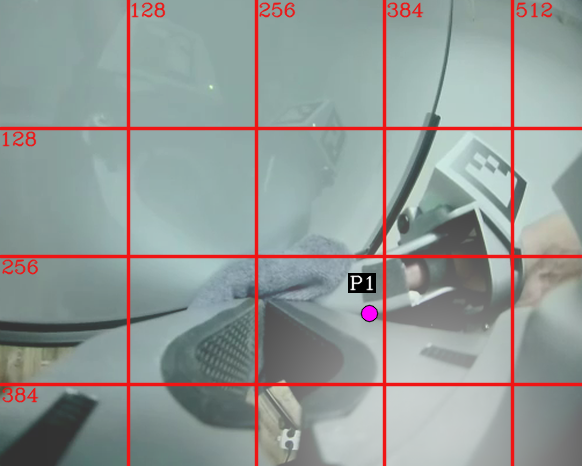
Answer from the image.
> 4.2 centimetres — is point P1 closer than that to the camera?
No
